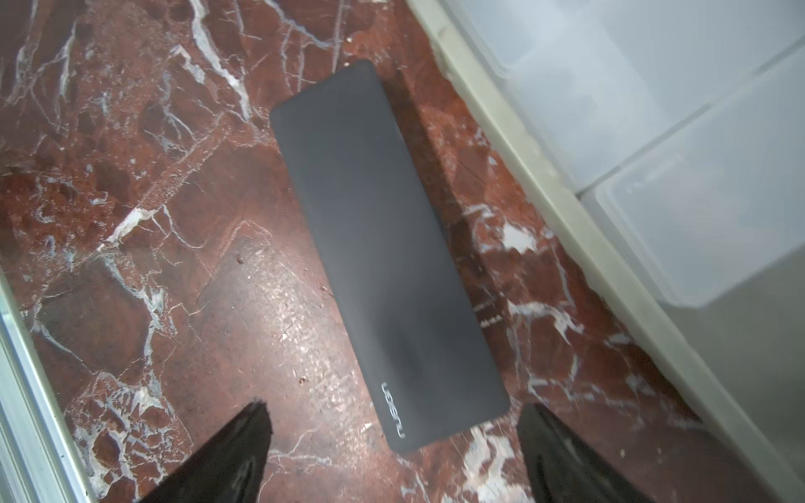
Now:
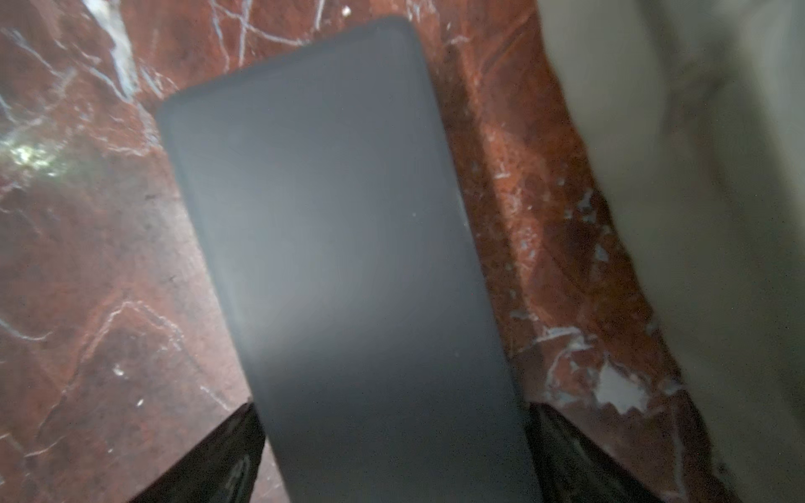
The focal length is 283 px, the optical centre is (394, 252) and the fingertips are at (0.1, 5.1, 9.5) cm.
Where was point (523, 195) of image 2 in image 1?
[444, 136]
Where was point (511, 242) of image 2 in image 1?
[441, 162]
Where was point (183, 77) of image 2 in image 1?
[271, 107]
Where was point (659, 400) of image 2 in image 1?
[543, 242]
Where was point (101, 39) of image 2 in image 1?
[235, 96]
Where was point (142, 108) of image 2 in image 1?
[252, 124]
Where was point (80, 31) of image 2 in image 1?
[226, 95]
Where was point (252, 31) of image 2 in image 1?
[303, 81]
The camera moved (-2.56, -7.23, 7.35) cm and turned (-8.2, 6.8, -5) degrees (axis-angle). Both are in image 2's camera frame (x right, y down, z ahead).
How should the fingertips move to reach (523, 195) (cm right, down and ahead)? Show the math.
In image 1: (444, 136)
Lens distortion: small, but non-square pixels can throw off triangulation
Depth ≈ 9.5 cm
Right of the camera = (x - centre x) · depth / focal length = (523 - 394) · 9.5 / 283 = 4.3 cm
Down from the camera = (y - centre y) · depth / focal length = (195 - 252) · 9.5 / 283 = -1.9 cm
Offset = (right, down, depth) - fingertips = (4.3, -1.9, 9.5) - (0.1, 5.1, 9.5) = (4.2, -7.0, 0.0) cm
Between the fingers? no
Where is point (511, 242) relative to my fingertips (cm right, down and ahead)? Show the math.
In image 1: (441, 162)
Lens distortion: small, but non-square pixels can throw off triangulation
Depth ≈ 9.6 cm
Right of the camera = (x - centre x) · depth / focal length = (511 - 394) · 9.6 / 283 = 4.0 cm
Down from the camera = (y - centre y) · depth / focal length = (242 - 252) · 9.6 / 283 = -0.3 cm
Offset = (right, down, depth) - fingertips = (4.0, -0.3, 9.6) - (0.1, 5.1, 9.5) = (3.9, -5.4, 0.1) cm
Between the fingers? no
